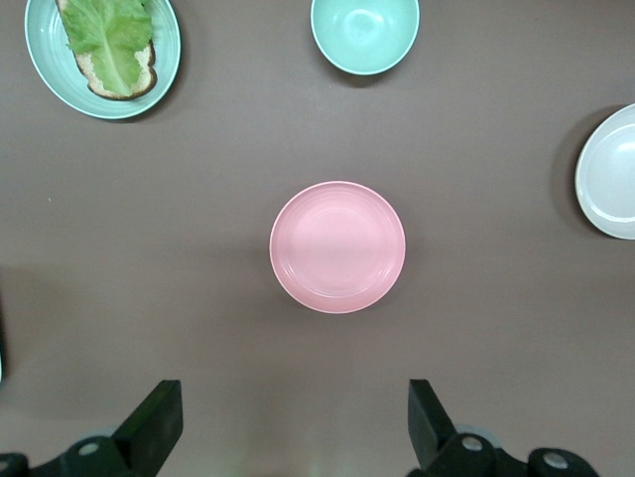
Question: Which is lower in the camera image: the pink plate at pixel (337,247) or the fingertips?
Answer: the fingertips

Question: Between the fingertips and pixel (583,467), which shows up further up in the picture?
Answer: the fingertips

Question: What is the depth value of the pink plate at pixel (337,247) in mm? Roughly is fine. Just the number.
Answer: 579

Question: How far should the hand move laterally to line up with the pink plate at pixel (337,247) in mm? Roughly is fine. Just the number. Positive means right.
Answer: 35

